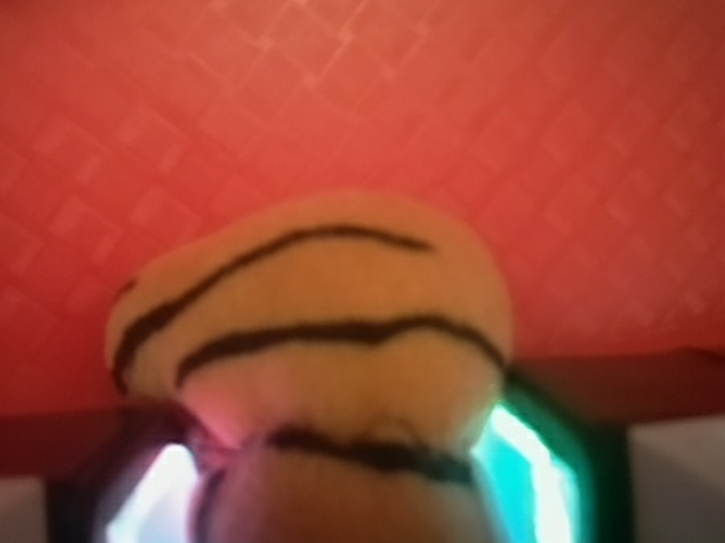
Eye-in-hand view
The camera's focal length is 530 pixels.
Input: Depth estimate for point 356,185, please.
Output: Roughly 7.9 cm from the viewpoint.
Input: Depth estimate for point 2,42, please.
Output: Roughly 6.5 cm from the viewpoint.
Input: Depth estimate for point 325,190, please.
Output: Roughly 7.8 cm from the viewpoint.
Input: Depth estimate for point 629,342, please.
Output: Roughly 9.4 cm from the viewpoint.
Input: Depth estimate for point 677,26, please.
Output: Roughly 8.5 cm from the viewpoint.
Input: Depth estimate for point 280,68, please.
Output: Roughly 7.3 cm from the viewpoint.
